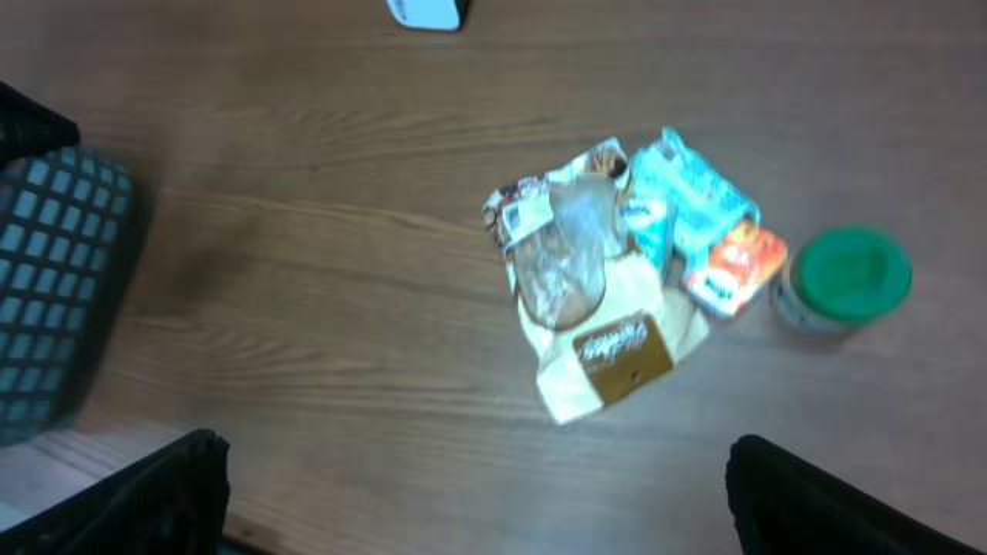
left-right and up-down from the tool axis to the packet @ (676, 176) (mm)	right 164 / down 34
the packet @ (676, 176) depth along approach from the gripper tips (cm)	37.2
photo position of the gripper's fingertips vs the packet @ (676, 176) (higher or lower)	lower
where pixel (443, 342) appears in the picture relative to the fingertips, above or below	above
